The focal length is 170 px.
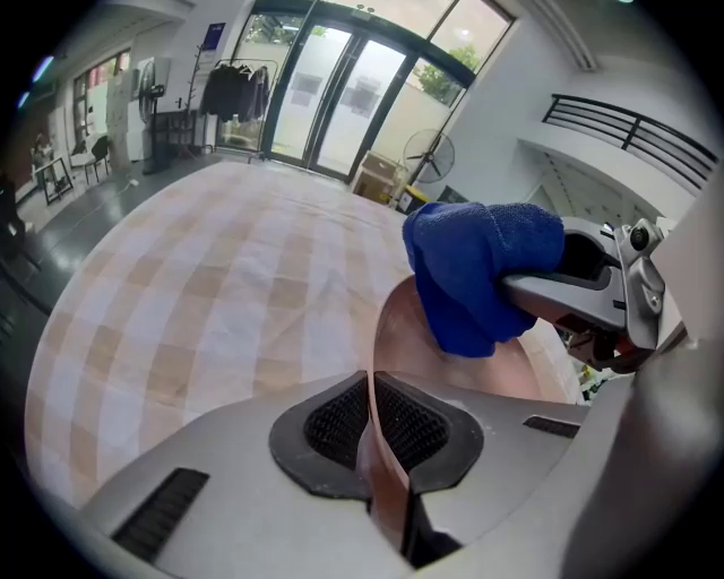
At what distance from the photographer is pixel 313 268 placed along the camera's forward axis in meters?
0.17

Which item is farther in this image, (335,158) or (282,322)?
(335,158)

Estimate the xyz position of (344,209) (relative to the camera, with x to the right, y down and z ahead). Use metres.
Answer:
(-0.043, -0.143, 0.294)

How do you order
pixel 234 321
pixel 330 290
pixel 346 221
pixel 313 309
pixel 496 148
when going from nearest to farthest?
pixel 234 321 < pixel 313 309 < pixel 330 290 < pixel 346 221 < pixel 496 148

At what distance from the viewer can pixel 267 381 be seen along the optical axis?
9.1 cm

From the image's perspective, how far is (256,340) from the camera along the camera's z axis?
0.10 m

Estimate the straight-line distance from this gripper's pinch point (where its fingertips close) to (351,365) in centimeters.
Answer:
2.6

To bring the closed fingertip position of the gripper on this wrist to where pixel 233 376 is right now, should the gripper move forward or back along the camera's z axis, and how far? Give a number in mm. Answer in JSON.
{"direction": "back", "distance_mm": 27}

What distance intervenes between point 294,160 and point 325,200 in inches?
122.21

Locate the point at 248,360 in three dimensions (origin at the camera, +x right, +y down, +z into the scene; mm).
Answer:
(-77, 46, 93)

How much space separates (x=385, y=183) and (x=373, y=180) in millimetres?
158

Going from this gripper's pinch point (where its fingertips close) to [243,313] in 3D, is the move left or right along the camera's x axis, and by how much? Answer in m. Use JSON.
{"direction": "left", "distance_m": 0.099}

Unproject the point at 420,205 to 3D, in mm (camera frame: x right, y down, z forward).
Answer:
(733, -1174, 2226)

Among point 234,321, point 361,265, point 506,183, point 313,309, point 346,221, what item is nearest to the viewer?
point 234,321

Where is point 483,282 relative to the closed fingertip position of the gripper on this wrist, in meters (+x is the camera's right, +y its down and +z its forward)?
(0.072, -0.058, -0.004)

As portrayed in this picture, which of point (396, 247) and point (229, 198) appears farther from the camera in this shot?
point (396, 247)

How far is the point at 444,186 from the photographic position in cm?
247.5

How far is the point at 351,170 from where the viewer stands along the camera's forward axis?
2586 mm

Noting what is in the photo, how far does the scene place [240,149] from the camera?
2.00 meters

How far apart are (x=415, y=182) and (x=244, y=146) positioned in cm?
298.6

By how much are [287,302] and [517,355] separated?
27.2 centimetres

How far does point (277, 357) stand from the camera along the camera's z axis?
0.10 meters

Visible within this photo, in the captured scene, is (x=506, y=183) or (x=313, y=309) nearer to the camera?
(x=313, y=309)

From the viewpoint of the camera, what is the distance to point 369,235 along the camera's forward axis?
269mm

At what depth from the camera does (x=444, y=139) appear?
1885 millimetres

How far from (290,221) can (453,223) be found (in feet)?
0.63

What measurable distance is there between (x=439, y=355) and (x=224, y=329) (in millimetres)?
181
